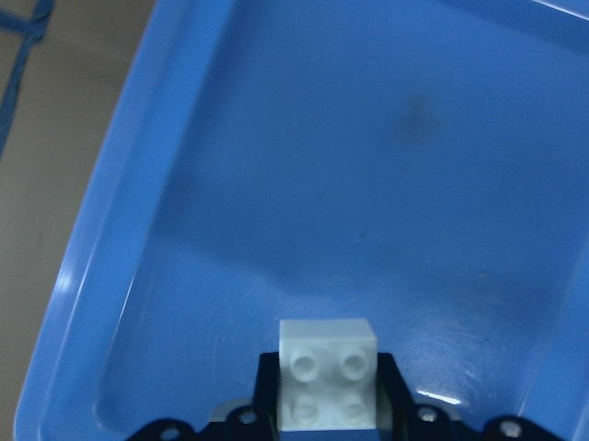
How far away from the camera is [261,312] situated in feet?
0.760

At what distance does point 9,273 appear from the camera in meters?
0.240

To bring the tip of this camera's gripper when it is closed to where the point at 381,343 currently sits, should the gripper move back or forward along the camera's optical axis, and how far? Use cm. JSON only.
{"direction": "forward", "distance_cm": 6.8}

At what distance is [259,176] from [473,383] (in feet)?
0.519

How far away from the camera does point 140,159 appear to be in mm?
205

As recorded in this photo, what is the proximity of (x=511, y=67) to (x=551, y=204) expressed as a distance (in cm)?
7.5

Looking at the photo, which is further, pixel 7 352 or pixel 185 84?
pixel 7 352

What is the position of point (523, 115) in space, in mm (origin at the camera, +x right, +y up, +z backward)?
(118, 56, -222)

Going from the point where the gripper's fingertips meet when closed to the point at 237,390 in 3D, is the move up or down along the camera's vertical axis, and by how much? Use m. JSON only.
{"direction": "down", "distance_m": 0.034}

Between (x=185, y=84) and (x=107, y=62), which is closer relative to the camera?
(x=185, y=84)

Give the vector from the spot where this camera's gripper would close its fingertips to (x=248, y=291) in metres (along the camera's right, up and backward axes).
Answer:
(-0.039, 0.020, -0.072)

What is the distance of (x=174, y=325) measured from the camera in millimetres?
234

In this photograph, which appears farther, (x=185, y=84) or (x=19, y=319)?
(x=19, y=319)

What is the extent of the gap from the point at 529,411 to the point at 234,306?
16.5 centimetres

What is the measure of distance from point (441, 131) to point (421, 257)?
0.220ft

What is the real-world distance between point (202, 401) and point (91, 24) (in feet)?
0.711

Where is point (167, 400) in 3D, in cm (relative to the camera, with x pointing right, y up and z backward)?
(-7.1, -9.8, -23.5)

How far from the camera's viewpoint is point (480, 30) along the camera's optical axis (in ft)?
0.731

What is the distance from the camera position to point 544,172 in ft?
0.728

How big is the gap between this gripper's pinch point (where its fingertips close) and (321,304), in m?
0.070

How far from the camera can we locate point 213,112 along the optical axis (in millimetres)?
229

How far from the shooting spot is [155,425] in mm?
104

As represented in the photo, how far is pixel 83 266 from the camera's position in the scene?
20.2cm

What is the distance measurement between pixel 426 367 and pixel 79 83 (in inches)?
9.60

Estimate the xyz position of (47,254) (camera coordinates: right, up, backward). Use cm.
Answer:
(-13.9, -1.8, -23.8)
